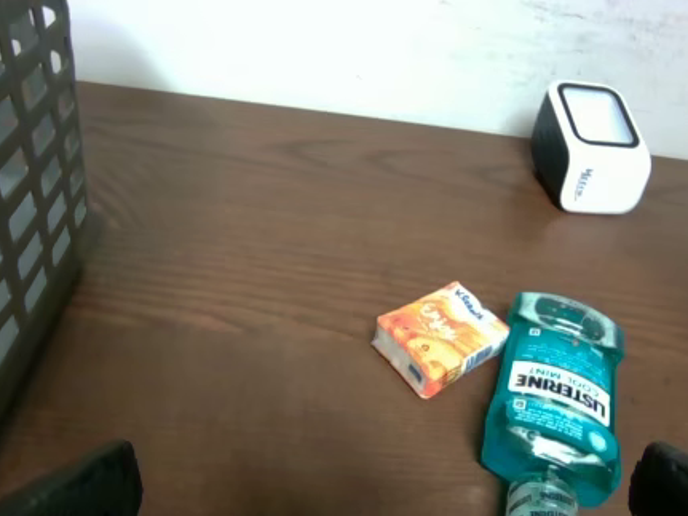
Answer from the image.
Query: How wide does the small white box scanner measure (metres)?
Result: 0.112 m
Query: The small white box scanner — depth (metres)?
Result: 0.470 m
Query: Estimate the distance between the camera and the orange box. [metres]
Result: 0.315 m
